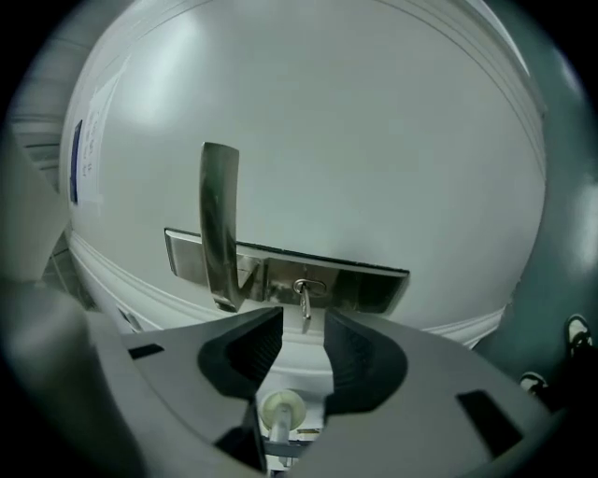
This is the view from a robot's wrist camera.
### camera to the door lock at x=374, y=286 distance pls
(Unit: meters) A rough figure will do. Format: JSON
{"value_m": 0.16}

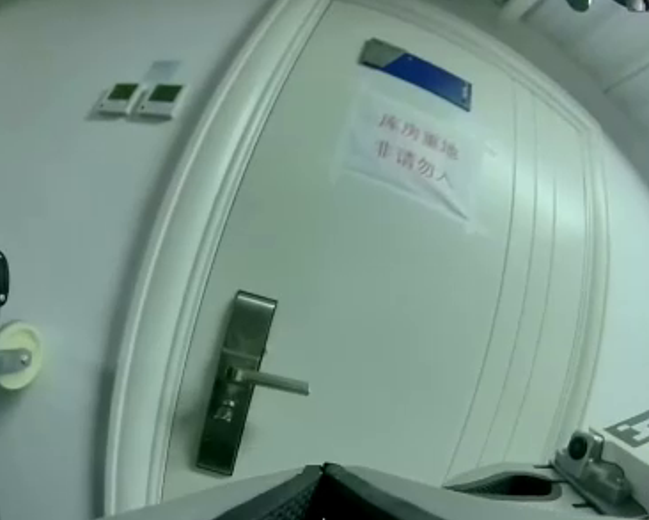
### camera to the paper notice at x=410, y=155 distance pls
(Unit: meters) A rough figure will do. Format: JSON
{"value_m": 0.57}

